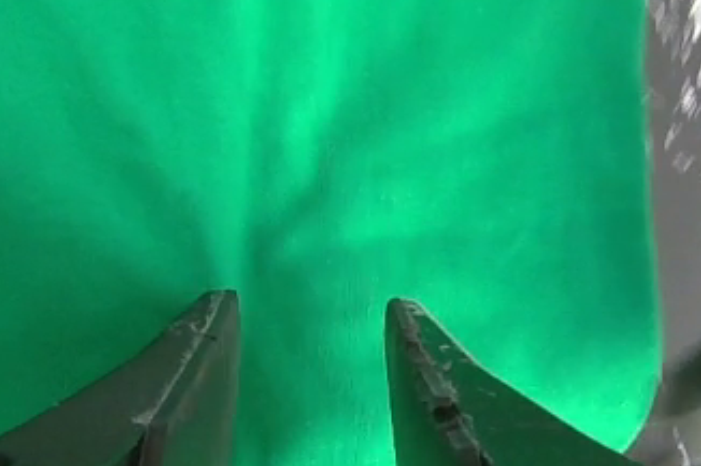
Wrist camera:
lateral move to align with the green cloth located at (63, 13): Left: 1.6 in.
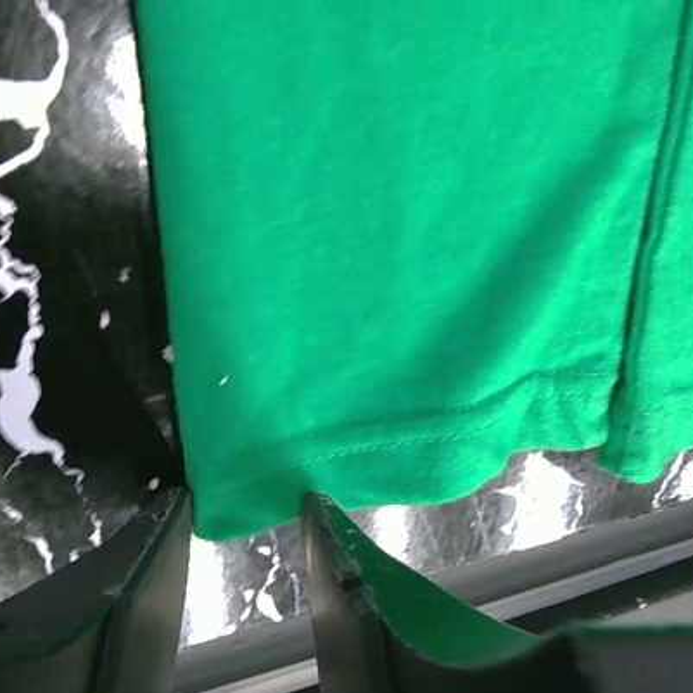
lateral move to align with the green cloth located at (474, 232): Right: 1.9 in.
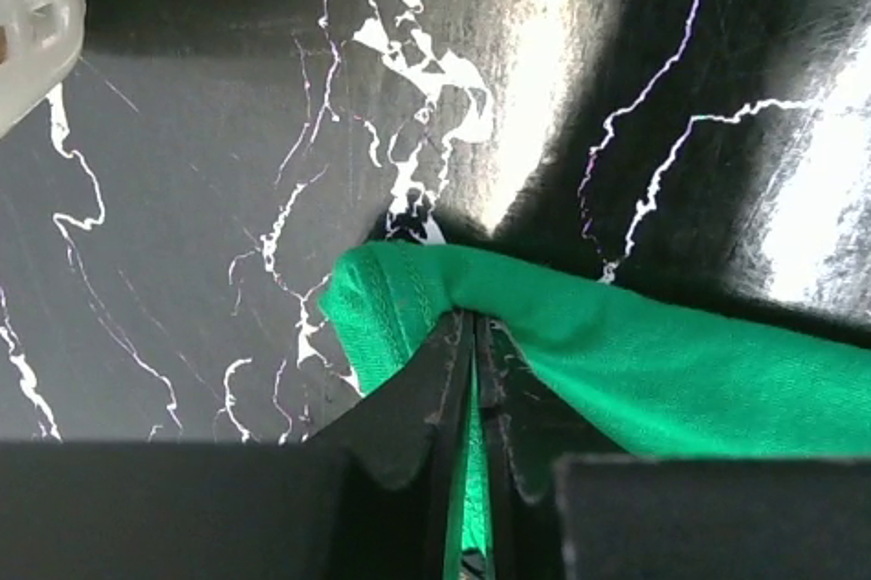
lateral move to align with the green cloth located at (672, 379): Right: 1.5 in.
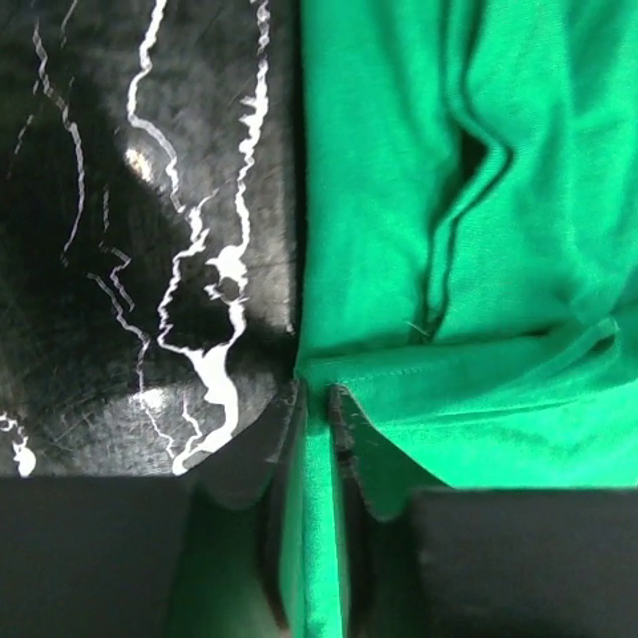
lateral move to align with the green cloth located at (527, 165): Right: 2.5 in.
